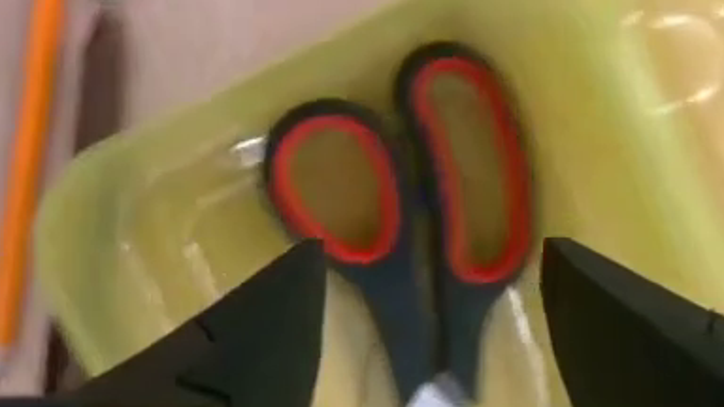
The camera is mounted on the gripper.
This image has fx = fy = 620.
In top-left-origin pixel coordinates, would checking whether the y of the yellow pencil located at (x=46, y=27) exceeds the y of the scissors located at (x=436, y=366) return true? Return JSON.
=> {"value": "no"}
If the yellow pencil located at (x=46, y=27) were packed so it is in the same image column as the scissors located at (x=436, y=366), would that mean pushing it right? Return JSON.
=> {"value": "yes"}
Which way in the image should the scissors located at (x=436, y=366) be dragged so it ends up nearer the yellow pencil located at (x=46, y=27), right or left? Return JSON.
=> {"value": "left"}
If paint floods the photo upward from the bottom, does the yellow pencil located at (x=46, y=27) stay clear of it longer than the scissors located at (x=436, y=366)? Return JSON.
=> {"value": "yes"}
